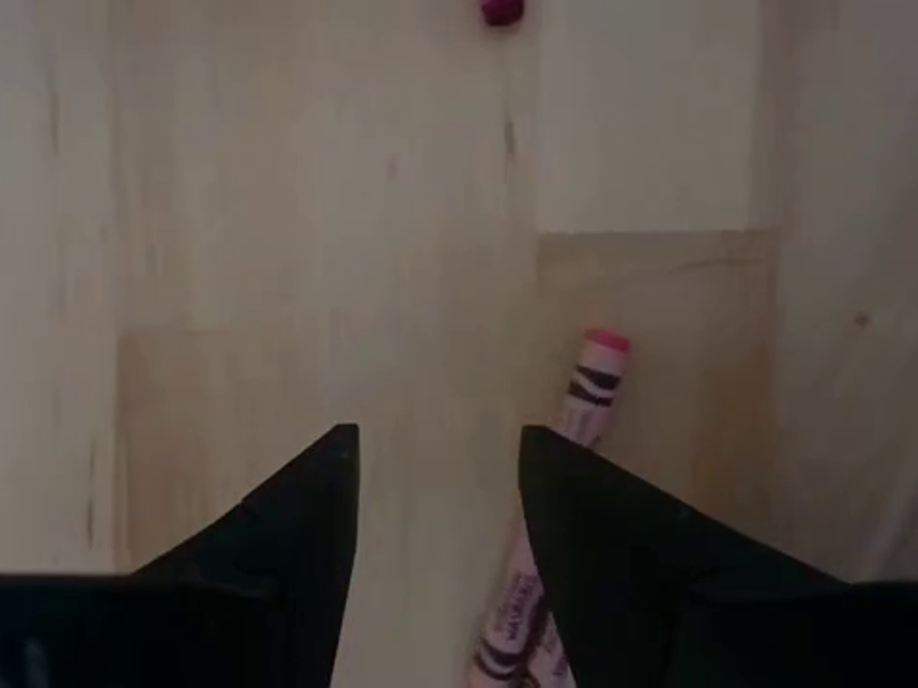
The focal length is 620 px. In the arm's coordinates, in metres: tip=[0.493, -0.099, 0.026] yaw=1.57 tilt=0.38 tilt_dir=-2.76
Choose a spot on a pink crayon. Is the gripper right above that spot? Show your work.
Pink crayon: at (513, 606)
Going straight down, the gripper lands at: (452, 440)
Error right in the picture ~ 0.012 m
Error up in the picture ~ -0.034 m
Picture right, in the arm's axes = (cos(yaw), sin(yaw)) = (cos(1.57), sin(1.57)) = (0.001, 1.000)
Picture up, in the arm's axes = (-sin(yaw), cos(yaw)) = (-1.000, 0.001)
Move = error right * picture right + error up * picture up = 0.012 * (0.001, 1.000) + (-0.034) * (-1.000, 0.001) = (0.034, 0.012) m
Target = tip + move = (0.493, -0.099) + (0.034, 0.012) = (0.527, -0.087) m
Distance to move = sqrt(0.034**2 + 0.012**2) = 0.036 m
Lined up (within 0.02 m)? 0.036 >= 0.02, so no
